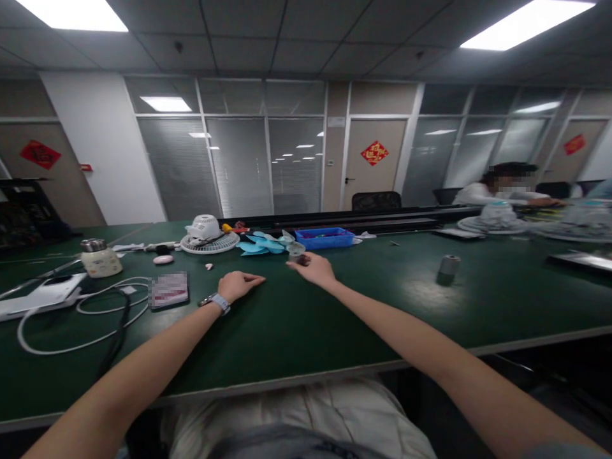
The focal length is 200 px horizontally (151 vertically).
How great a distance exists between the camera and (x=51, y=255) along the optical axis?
615mm

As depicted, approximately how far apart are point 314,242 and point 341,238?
10.2 cm

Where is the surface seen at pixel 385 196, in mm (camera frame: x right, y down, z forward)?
(645, -364, 1808)

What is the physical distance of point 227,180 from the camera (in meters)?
3.224

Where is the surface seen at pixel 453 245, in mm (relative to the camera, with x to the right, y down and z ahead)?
(546, 81, 855)

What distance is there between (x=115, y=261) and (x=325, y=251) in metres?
0.662

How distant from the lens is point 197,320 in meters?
0.278

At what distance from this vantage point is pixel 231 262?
63.7 cm

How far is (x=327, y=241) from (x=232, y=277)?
413mm

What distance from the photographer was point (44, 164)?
1967 mm

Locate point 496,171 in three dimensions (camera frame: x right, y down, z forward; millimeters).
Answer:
(1505, -622, 1887)

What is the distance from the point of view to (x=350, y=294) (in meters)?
0.375

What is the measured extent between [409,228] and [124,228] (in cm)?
150.8

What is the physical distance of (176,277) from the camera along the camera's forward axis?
0.489 metres

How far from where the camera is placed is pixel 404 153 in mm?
3549

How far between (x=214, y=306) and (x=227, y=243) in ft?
1.346

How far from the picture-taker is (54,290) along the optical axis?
1.115 feet
